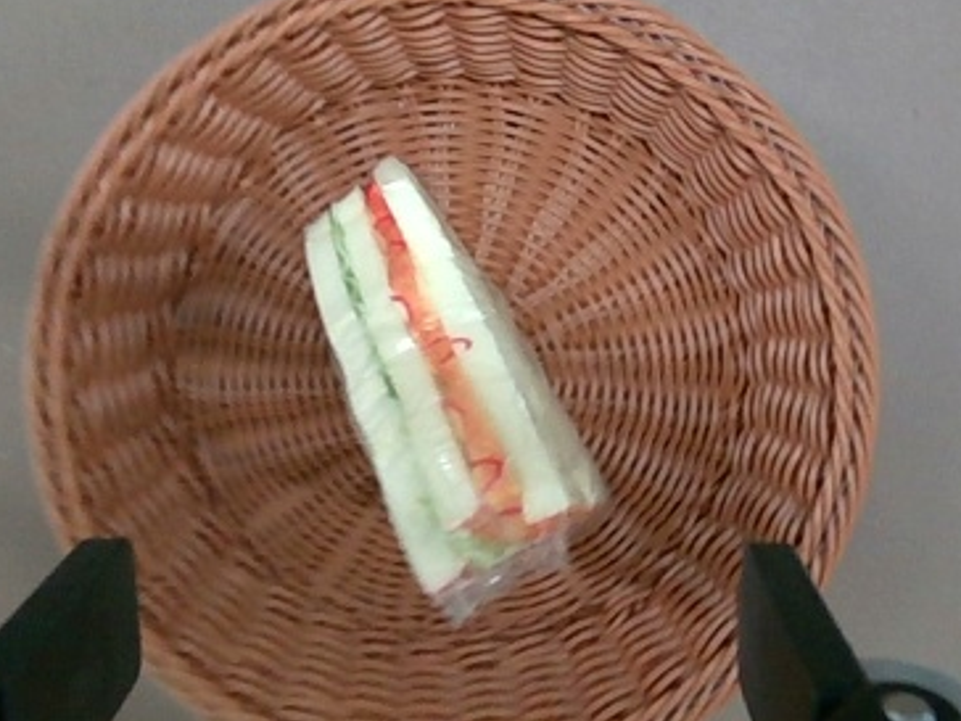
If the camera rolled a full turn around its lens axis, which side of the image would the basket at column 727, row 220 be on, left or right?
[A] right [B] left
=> A
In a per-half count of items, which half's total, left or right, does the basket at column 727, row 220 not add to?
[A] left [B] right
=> A
